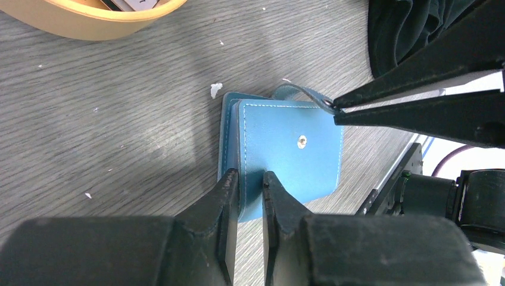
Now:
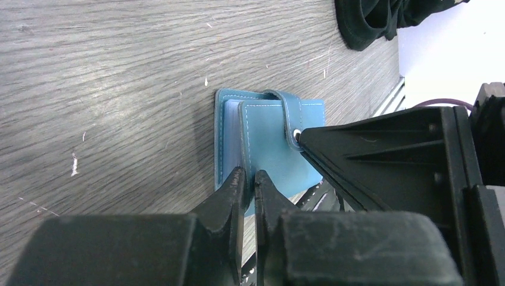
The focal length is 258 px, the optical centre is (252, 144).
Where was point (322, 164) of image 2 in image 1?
moved
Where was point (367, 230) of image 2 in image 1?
on the gripper
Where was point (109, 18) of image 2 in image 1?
[177, 158]
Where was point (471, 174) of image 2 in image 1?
out of view
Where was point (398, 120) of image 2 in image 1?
moved
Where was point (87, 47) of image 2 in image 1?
[163, 187]
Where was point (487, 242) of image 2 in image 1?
out of view
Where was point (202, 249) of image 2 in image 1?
on the gripper
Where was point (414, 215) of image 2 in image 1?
on the gripper
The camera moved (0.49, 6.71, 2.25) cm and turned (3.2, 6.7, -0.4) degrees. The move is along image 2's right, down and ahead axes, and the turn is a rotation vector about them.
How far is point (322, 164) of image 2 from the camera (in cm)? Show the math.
Same point in image 1: it moved, so can't triangulate
Depth by eye: about 15.4 cm
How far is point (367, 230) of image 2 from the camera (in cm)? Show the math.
Same point in image 1: it moves with the camera, so can't triangulate
Depth by eye: about 3.3 cm
